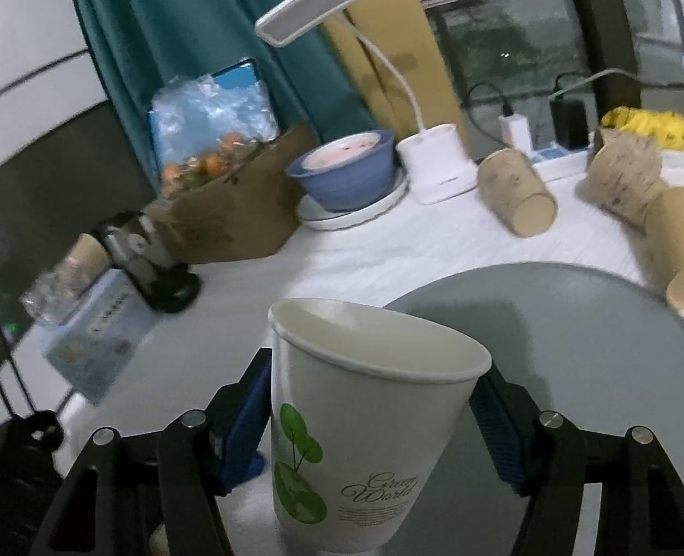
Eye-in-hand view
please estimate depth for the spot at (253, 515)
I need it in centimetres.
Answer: 19.0 cm.
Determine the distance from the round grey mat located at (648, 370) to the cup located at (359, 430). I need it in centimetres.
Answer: 20.6 cm.
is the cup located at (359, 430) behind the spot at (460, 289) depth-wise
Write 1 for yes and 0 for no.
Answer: 0
